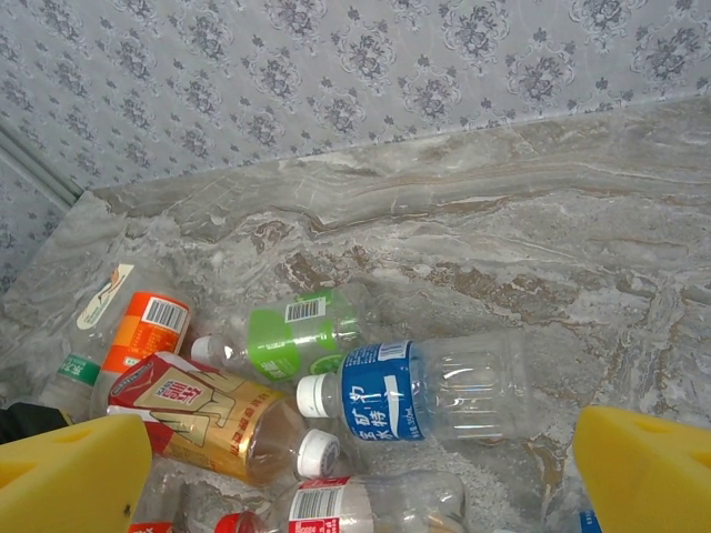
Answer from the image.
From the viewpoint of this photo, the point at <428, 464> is 29.4 cm away.
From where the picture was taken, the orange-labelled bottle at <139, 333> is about 38.1 cm away.
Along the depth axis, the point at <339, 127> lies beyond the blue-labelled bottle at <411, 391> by 28.7 cm.
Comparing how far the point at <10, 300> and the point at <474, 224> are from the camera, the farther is the point at <10, 300>.
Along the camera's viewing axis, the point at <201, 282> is 48.8 cm out.
